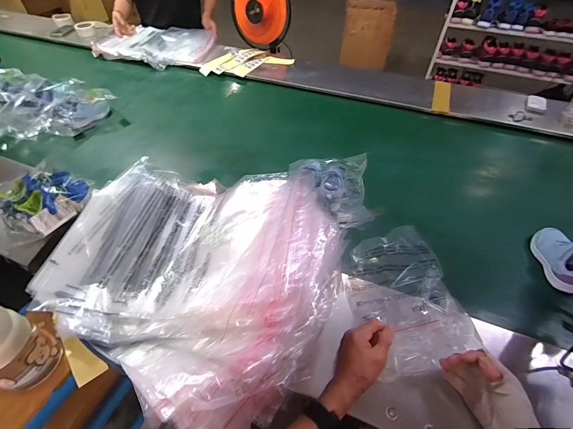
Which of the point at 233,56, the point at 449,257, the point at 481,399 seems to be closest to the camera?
the point at 481,399

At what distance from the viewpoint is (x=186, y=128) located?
1.062 meters

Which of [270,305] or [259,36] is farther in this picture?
[259,36]

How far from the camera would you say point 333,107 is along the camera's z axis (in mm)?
1104

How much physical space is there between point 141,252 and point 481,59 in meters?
2.457

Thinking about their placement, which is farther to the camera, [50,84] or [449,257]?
[50,84]

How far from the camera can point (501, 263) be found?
685 millimetres

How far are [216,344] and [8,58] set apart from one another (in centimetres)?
177.0

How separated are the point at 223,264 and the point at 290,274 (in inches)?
5.42

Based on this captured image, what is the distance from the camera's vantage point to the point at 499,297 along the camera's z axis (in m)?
0.628

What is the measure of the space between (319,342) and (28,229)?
67.0 centimetres

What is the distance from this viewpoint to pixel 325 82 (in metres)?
1.158

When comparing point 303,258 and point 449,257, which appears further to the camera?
point 449,257

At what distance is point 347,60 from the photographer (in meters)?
2.439

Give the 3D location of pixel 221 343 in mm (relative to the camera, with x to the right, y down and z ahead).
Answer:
(-80, 160, 357)

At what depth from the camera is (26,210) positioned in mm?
636

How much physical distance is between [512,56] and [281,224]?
7.537ft

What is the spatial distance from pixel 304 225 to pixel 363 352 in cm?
21.8

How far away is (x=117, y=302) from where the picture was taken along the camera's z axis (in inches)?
17.80

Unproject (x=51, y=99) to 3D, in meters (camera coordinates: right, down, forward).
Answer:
(-0.791, -0.388, 0.970)

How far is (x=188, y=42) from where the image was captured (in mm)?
1287

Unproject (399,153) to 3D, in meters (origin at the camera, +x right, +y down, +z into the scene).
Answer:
(0.407, -0.219, 1.035)

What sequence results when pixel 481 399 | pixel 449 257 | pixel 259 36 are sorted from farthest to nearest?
1. pixel 259 36
2. pixel 449 257
3. pixel 481 399
